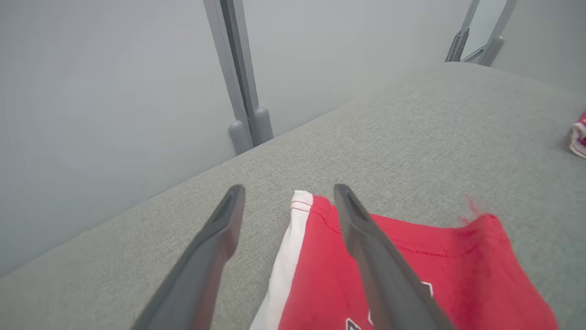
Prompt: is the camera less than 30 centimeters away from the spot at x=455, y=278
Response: Yes

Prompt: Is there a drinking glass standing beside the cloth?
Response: No, there is no drinking glass in view.

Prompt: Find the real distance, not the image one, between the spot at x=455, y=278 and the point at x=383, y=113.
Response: 21.1 centimeters

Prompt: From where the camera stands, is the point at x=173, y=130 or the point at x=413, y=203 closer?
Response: The point at x=413, y=203

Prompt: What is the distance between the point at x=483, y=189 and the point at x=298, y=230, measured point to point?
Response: 16.8 centimeters

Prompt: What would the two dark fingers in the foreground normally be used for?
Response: They are normally used for gripping and picking things up.

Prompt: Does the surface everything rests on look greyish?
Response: Yes, it does.

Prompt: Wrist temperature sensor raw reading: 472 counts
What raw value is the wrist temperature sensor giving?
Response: 472 counts.

